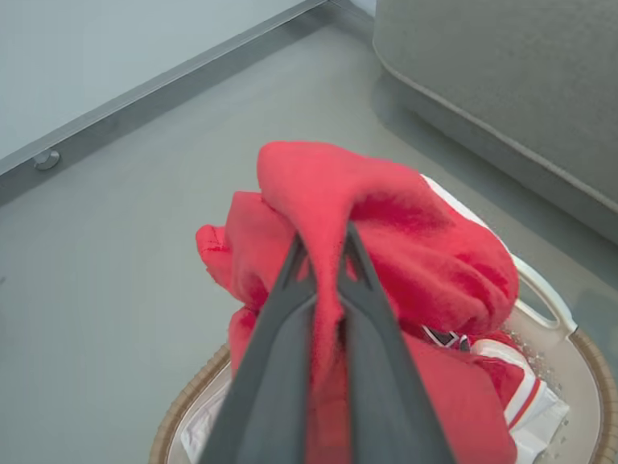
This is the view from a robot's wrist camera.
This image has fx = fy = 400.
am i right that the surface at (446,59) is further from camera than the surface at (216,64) no
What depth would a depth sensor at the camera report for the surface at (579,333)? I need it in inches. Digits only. 11.1
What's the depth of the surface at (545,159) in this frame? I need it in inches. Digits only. 15.8
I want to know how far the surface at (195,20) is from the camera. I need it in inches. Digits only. 21.9
